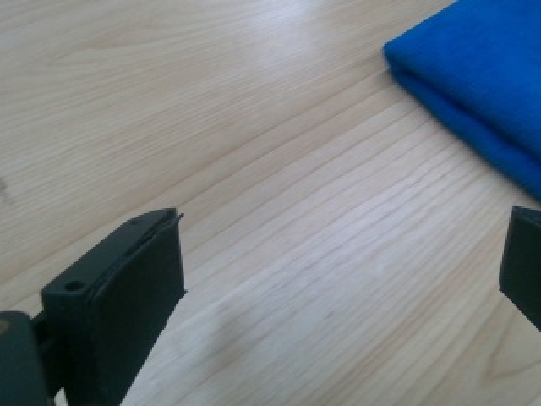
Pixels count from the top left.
[request] How far away from the viewer does the point at <21, 283> sit?
A. 14.4 centimetres
B. 31.2 centimetres
[reply] A
[request] So how far away from us is the point at <511, 21> in this picture?
A. 17.8 centimetres
B. 10.9 centimetres
[reply] A
[request] Please tell me the depth of the point at <81, 73> as seen from the camera.
A. 19.6 centimetres
B. 32.4 centimetres
C. 89.2 centimetres
D. 53.8 centimetres
[reply] A
[request] Guess how far the point at <144, 120> is from the lens.
A. 34.9 centimetres
B. 17.9 centimetres
C. 9.2 centimetres
[reply] B
[request] Do you think the point at <139, 274> or the point at <536, 148> is closer to the camera?
A. the point at <536, 148>
B. the point at <139, 274>
[reply] B
[request] How distant is the point at <536, 148> from the point at <81, 73>?
A. 21.7 centimetres
B. 11.3 centimetres
[reply] A
[request] From the point at <144, 120>, how far is the point at <21, 283>?
A. 14.7 centimetres
B. 8.4 centimetres
[reply] B
